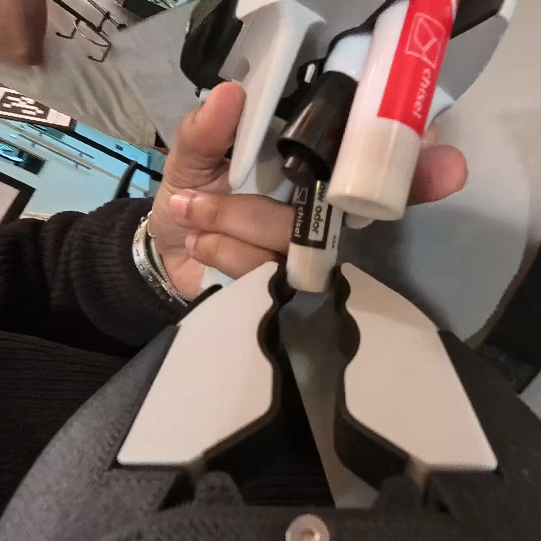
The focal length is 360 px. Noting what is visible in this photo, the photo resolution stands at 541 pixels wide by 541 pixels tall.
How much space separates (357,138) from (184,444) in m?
0.07

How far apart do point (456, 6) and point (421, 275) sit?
11.2 cm

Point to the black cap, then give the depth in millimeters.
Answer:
(318, 131), 92 millimeters

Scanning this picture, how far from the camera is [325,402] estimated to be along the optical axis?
18.7cm

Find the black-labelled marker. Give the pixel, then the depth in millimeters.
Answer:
[311,258], 123 millimeters

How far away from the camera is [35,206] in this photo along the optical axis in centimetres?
414.6

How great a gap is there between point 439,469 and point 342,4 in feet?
0.33

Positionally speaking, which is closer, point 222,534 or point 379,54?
point 222,534

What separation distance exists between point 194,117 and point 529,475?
13.5cm

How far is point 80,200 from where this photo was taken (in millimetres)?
4505

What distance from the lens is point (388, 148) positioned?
7.7 centimetres

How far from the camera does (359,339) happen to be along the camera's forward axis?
9.1 cm

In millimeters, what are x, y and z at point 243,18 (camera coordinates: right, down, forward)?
(-6, -69, 105)

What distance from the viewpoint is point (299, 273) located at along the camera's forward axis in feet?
0.41

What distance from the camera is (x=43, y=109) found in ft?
4.88

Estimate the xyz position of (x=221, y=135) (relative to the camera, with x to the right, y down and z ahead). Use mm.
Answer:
(-15, -45, 127)

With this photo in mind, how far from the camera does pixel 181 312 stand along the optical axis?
0.714ft
